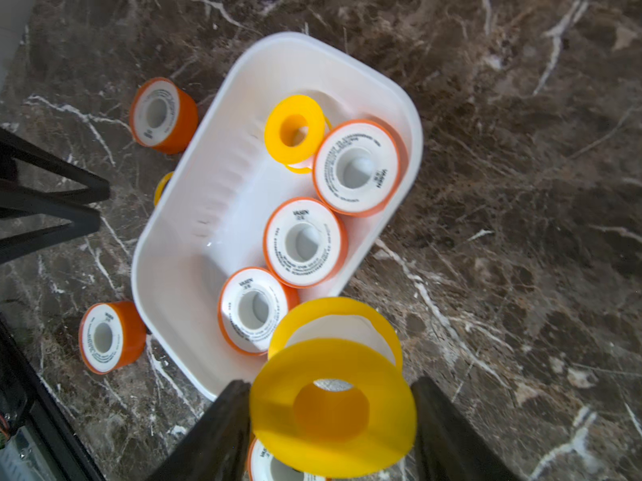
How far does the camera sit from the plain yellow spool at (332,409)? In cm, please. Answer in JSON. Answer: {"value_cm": 10.2}
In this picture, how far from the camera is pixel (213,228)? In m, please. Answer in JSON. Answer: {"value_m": 0.284}
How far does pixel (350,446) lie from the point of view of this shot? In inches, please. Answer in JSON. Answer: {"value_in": 3.8}
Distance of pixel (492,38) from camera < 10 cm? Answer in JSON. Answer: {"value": false}
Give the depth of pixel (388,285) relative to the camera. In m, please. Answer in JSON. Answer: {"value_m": 0.227}
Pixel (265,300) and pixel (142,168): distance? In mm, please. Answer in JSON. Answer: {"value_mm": 231}
